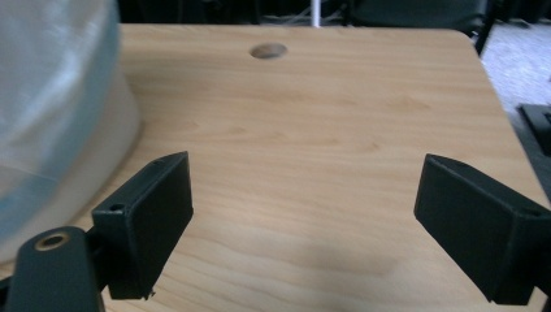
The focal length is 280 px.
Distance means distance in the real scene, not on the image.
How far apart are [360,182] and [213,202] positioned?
10.9 cm

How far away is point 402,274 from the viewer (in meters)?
0.16

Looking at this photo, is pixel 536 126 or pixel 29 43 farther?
pixel 536 126

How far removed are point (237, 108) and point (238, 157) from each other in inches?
2.85

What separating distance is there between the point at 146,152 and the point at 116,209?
0.683ft

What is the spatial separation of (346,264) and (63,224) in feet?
0.65

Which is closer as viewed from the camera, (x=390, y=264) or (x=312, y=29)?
(x=390, y=264)

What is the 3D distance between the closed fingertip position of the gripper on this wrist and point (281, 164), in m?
0.12

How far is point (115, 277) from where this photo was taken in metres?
0.07

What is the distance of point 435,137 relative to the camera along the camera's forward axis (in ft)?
0.77

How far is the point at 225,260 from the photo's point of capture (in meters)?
0.17

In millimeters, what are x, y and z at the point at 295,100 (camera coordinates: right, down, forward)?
(21, -56, 290)

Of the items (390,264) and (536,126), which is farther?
(536,126)

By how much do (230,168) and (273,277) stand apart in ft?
0.32

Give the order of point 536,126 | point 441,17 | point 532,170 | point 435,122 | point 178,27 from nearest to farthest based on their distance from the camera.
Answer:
point 532,170, point 435,122, point 178,27, point 441,17, point 536,126

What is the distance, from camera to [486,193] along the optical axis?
6.9cm

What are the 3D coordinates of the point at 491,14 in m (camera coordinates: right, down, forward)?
(0.628, -0.408, 0.813)

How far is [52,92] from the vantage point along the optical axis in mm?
157

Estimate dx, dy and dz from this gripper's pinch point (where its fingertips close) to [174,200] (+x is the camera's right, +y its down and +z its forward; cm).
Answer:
(-3.8, 0.7, -3.0)

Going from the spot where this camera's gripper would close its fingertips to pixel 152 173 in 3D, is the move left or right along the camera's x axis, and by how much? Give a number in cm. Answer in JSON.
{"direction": "left", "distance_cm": 4.3}

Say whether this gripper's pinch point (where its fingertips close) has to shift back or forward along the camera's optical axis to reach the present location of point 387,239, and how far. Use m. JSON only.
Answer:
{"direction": "forward", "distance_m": 0.063}

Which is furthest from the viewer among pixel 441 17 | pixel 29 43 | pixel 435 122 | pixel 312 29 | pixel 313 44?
pixel 441 17

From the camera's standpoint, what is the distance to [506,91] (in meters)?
1.29

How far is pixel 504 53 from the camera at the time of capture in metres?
1.52

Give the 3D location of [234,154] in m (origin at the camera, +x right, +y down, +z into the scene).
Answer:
(-0.034, -0.001, 0.241)

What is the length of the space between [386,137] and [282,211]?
113mm

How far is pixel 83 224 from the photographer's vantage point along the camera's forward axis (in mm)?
206
